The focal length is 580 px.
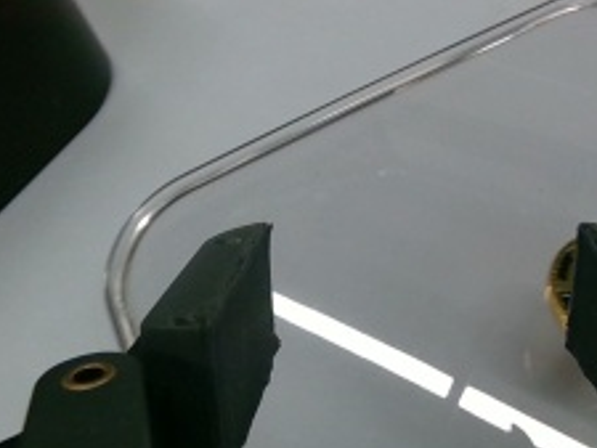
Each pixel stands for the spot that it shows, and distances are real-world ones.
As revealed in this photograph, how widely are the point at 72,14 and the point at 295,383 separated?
17.5 centimetres

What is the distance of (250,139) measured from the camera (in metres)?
0.235

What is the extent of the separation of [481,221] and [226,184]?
0.316 ft

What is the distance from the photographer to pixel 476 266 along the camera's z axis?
180 mm

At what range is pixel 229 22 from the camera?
0.919 feet

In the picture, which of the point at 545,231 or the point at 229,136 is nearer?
the point at 545,231

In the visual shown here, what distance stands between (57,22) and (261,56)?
0.080 meters

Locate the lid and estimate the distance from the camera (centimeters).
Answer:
(505, 139), 20.5 centimeters

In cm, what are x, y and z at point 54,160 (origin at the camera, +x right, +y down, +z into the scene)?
(-9.9, -2.6, 25.3)

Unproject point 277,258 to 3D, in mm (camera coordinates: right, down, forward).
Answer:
(-7, 12, 201)

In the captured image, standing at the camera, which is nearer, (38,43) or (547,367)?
(547,367)

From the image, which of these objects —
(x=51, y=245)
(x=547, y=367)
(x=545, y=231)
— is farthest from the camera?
(x=51, y=245)

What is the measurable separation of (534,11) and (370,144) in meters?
0.098

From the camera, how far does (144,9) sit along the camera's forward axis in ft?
0.984

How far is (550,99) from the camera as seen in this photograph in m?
0.210

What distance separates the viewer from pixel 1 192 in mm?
238

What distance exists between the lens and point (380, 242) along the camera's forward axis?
194 mm

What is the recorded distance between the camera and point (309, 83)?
9.65 inches
